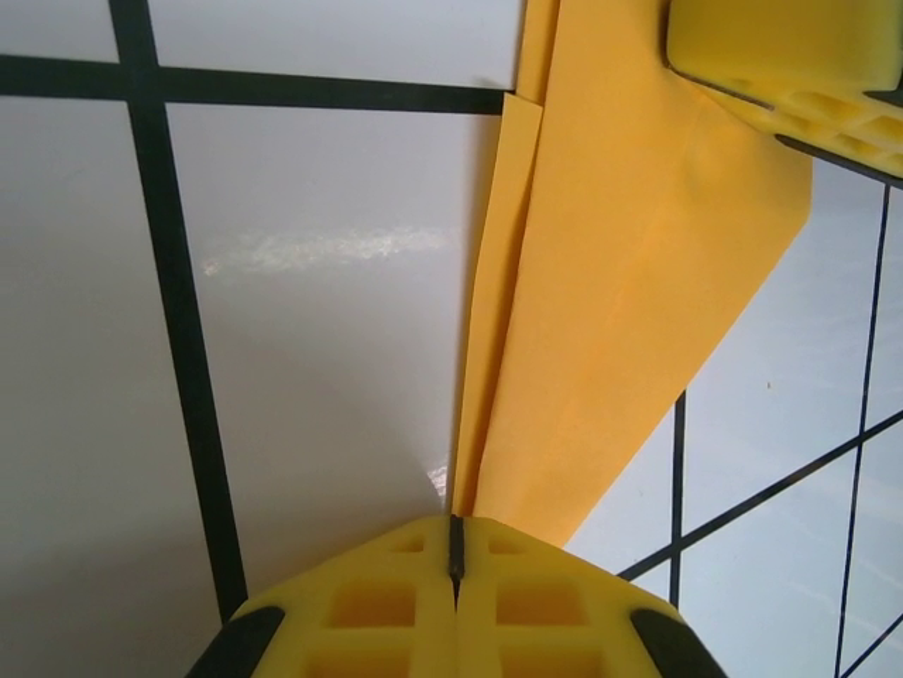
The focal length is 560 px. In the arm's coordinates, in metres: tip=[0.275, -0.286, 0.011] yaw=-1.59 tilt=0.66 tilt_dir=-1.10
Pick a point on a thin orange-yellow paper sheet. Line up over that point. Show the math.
Thin orange-yellow paper sheet: at (666, 208)
Going straight down, the gripper lands at: (445, 536)
Offset right in the picture ≈ 0.052 m
Offset up in the picture ≈ 0.057 m
Picture right, in the arm's axes = (cos(yaw), sin(yaw)) = (cos(-1.59), sin(-1.59)) = (-0.019, -1.000)
Picture up, in the arm's axes = (-sin(yaw), cos(yaw)) = (1.000, -0.019)
Move = offset right × picture right + offset up × picture up = 0.052 × (-0.019, -1.000) + 0.057 × (1.000, -0.019) = (0.056, -0.053) m
New position = tip + move = (0.275, -0.286) + (0.056, -0.053) = (0.331, -0.339) m
Distance to move = √(0.056² + (-0.053)²) = 0.077 m
Already lined up (within 0.02 m)? 0.077 ≥ 0.02, so no
